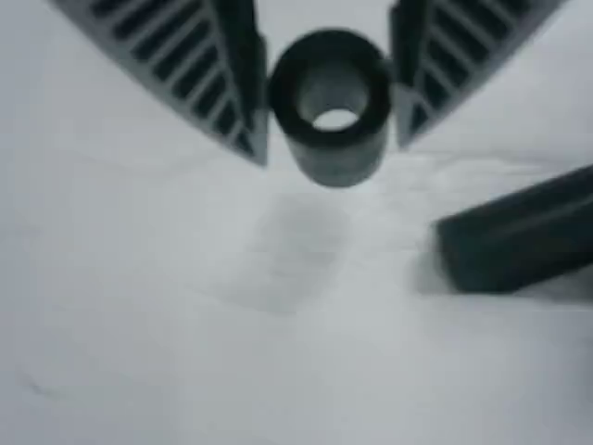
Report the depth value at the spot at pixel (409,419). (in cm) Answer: 18.5 cm.
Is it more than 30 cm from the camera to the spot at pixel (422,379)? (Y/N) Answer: N.
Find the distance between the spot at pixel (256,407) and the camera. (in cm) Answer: 19.4 cm.
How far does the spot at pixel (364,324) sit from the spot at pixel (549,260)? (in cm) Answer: 7.9 cm.
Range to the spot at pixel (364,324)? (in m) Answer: 0.189 m.
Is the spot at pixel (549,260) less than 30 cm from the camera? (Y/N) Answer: Y.
